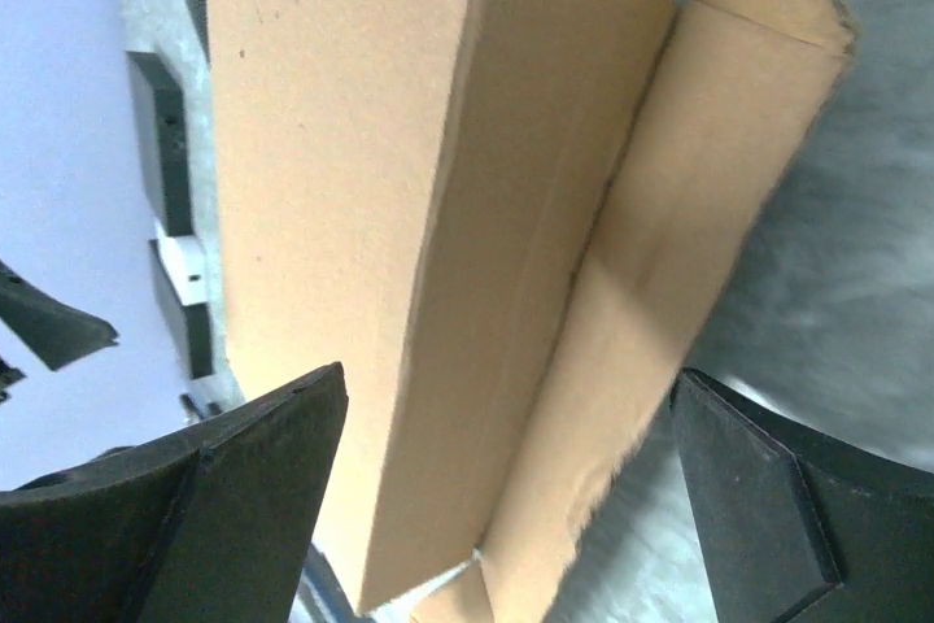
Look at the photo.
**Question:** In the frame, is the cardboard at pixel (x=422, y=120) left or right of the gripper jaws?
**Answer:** left

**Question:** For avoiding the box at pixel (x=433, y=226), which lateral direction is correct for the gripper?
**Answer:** right

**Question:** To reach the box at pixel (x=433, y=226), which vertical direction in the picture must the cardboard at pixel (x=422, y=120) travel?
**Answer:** down

